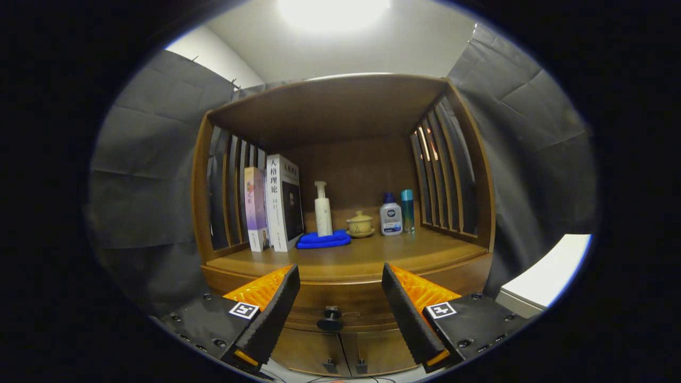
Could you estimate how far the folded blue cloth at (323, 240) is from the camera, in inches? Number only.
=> 16.5
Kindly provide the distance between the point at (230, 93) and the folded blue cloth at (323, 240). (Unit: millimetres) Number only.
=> 1666
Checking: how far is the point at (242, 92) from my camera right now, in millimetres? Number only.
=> 1111
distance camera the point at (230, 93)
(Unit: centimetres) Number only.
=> 102.2
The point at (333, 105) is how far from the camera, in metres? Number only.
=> 0.356
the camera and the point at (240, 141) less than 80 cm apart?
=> Yes.
